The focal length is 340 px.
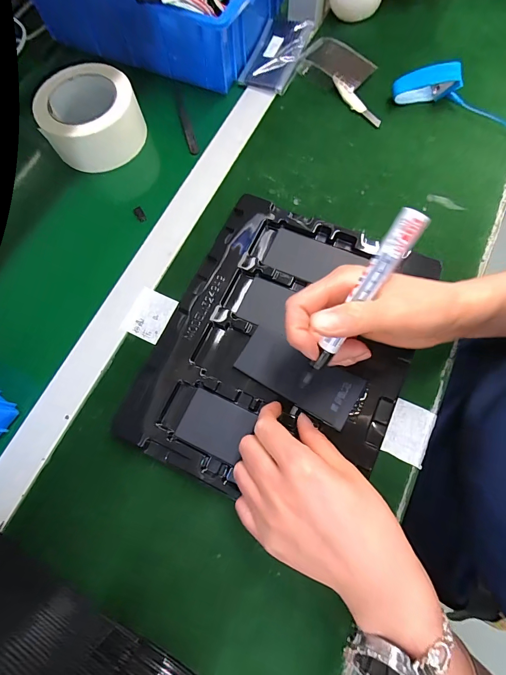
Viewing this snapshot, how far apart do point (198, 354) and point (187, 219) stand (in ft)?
0.55

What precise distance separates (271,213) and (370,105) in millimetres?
206

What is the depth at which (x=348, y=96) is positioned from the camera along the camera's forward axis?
42.0cm

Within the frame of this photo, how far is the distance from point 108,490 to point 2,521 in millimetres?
94

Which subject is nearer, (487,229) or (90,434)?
(90,434)

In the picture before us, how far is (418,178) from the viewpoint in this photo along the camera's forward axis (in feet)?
1.27

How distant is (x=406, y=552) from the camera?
0.22m

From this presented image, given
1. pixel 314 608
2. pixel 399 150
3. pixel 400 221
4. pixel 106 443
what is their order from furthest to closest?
1. pixel 399 150
2. pixel 106 443
3. pixel 314 608
4. pixel 400 221

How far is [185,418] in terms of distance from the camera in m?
0.30

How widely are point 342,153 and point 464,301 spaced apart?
257mm

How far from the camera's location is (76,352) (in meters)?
0.34

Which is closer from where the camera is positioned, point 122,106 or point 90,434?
point 90,434

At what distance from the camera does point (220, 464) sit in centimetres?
29.3

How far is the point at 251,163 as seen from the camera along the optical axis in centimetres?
39.7

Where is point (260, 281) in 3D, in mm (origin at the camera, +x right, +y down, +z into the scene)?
(7, -56, 339)

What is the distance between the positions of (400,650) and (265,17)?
66.2cm

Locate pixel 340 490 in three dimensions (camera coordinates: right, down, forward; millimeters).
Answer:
(57, 100, 224)

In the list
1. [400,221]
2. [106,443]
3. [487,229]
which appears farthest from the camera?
[487,229]

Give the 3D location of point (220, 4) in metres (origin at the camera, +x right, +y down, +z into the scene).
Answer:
(-0.037, -0.380, 0.390)

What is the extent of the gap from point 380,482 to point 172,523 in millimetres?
179

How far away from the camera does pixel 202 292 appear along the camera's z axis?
336mm

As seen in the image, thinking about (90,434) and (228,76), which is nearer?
(90,434)

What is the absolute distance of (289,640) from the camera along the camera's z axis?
0.25 metres
